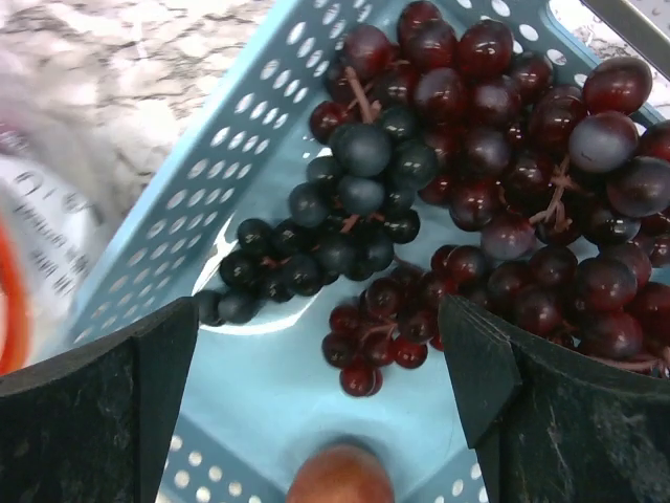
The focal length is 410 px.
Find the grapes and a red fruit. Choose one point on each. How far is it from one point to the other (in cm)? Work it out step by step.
Grapes: pixel (491, 178), depth ≈ 16.3 cm
Red fruit: pixel (340, 477), depth ≈ 21.2 cm
Difference in the image plane ≈ 15.7 cm
Depth difference = 21.2 − 16.3 = 4.9 cm
Distance = √(difference in the image plane² + depth difference²) = √(15.7² + 4.9²) = 16.4 cm
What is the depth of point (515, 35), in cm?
16.4
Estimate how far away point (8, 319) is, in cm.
13.9
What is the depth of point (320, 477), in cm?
21.6
